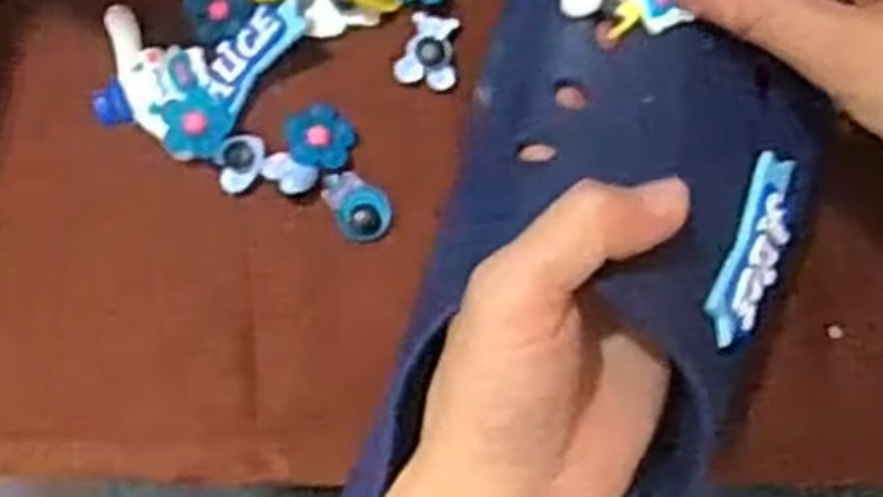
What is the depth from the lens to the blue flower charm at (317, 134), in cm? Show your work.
Edges: (285, 138), (358, 138)
True size across the line of sight ~ 2.6 cm
Size in pixels = 358 - 285 = 73 px
Focal length ~ 1190 px
Distance = focal length * true size / size in pixels = 1190 * 2.6 / 73 = 42.4 cm
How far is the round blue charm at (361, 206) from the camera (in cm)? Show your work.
Edges: (327, 206), (392, 206)
True size across the line of sight ~ 2.3 cm
Size in pixels = 392 - 327 = 65 px
Distance = focal length * true size / size in pixels = 1190 * 2.3 / 65 = 42.1 cm
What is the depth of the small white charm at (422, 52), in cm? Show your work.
Edges: (427, 12), (427, 88)
True size across the line of sight ~ 2.7 cm
Size in pixels = 88 - 12 = 76 px
Distance = focal length * true size / size in pixels = 1190 * 2.7 / 76 = 42.3 cm
